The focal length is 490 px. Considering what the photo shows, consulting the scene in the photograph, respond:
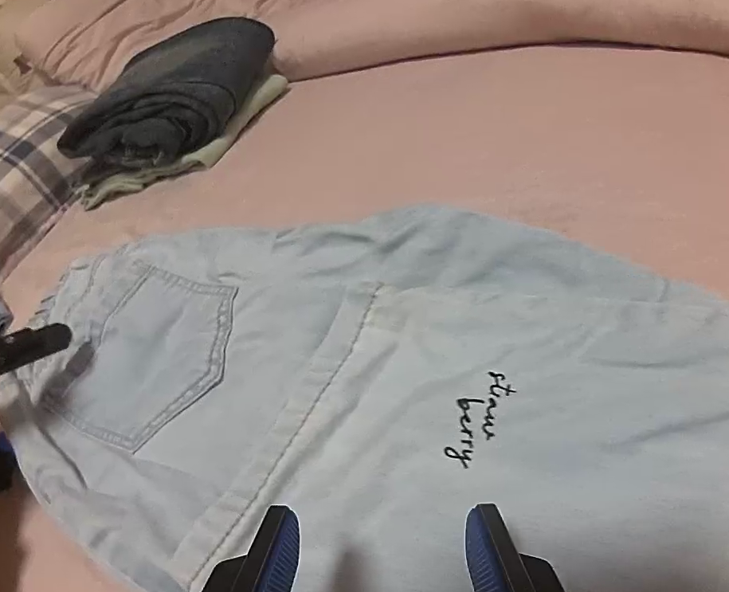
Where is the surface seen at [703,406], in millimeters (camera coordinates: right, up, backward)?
(103, -29, -121)

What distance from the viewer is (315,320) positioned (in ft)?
0.692

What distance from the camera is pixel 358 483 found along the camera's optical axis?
0.150 metres

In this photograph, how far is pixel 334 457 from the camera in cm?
16.1

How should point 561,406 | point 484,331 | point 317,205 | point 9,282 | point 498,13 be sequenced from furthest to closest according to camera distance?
point 9,282 → point 498,13 → point 317,205 → point 484,331 → point 561,406

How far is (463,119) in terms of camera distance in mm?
354

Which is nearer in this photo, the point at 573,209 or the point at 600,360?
the point at 600,360

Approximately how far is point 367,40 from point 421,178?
295 millimetres

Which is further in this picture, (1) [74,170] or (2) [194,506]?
(1) [74,170]

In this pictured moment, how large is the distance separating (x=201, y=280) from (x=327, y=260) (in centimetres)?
7.6

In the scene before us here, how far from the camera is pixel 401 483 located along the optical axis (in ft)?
0.474

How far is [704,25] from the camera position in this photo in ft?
1.033

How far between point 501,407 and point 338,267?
10.9cm

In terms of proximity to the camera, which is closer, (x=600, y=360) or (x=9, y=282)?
(x=600, y=360)

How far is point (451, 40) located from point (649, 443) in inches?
18.17

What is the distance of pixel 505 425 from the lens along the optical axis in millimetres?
145

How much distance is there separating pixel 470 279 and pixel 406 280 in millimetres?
27

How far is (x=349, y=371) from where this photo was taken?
0.605ft

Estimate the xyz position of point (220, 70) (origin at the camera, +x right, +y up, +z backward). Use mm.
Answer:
(-155, 250, -480)

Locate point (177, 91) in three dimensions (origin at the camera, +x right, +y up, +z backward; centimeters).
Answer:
(-19.0, 21.7, -45.1)

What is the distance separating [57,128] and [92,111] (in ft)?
0.663

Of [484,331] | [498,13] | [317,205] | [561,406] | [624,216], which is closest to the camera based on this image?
[561,406]

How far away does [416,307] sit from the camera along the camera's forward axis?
0.638 ft
